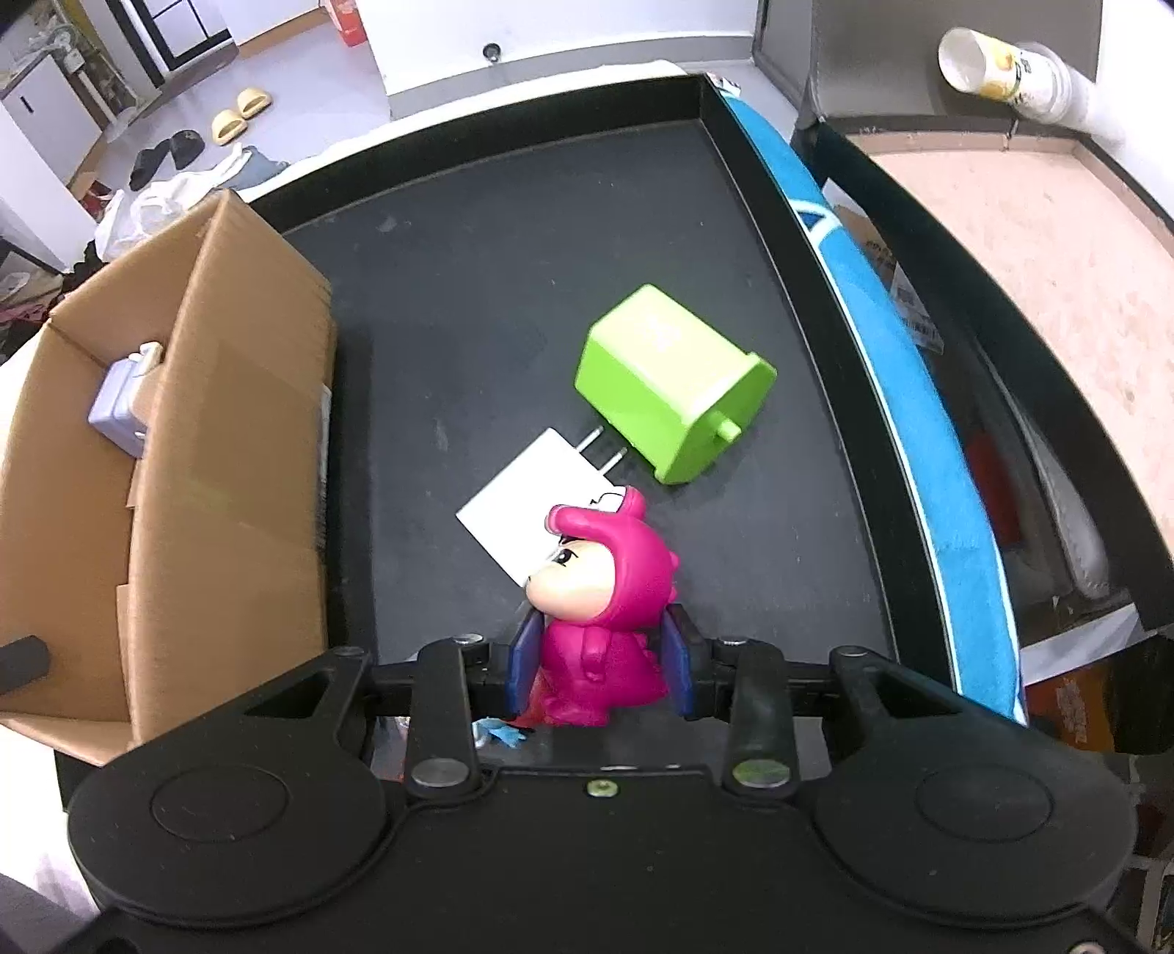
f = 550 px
Prompt: Laying a cloth over one half of the frame, left or right, which half leaves the part of the cardboard box at 165,607 covered?
Response: left

Prompt: In a vertically flipped version of this photo, is the cardboard box at 165,607 on the right or left?
Response: left

